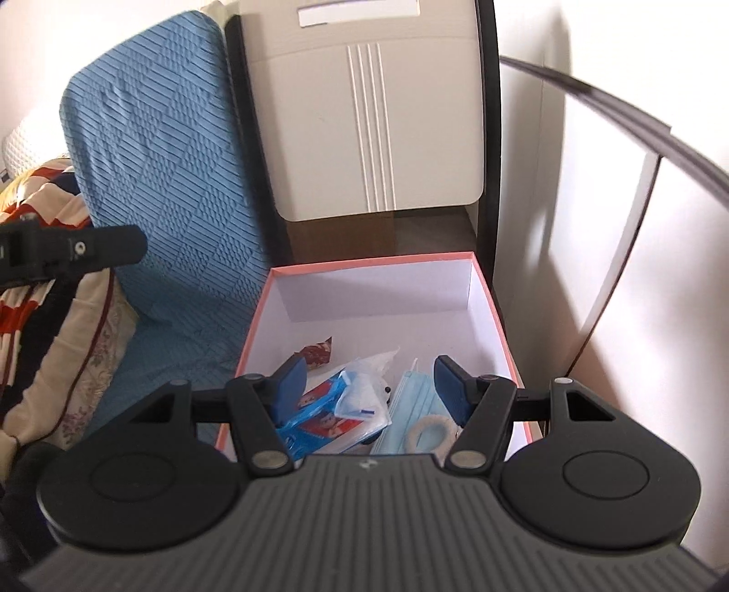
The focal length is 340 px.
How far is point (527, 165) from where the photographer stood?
551mm

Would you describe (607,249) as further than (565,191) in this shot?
No

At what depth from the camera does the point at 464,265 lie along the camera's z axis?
461 millimetres

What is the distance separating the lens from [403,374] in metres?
0.432

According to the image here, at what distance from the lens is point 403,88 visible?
35.2 centimetres

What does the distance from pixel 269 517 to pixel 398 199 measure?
0.422 m

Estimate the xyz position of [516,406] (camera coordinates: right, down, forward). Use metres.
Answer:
(0.040, 0.034, 0.083)

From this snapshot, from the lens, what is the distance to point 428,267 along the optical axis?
1.535 ft

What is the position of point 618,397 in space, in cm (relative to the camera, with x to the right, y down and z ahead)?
(29.1, 13.5, 30.2)

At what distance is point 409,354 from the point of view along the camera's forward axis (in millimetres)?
474

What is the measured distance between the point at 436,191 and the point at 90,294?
0.632 m

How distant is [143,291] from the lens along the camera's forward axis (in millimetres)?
527

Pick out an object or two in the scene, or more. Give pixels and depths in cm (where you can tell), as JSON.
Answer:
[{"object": "glossy wipes packet", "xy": [321, 426], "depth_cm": 32.3}, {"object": "pink-rimmed white box", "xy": [486, 298], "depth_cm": 40.3}, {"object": "pleated blue face mask", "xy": [413, 410], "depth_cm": 37.1}, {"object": "crinkly red wrapper", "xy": [317, 353], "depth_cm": 45.8}, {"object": "fuzzy white hair tie", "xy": [431, 433]}]

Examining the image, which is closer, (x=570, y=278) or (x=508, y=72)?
(x=570, y=278)

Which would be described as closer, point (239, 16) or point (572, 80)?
point (239, 16)

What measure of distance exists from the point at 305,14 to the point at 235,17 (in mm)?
87

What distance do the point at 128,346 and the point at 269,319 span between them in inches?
15.24

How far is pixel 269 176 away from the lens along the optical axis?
16.30 inches
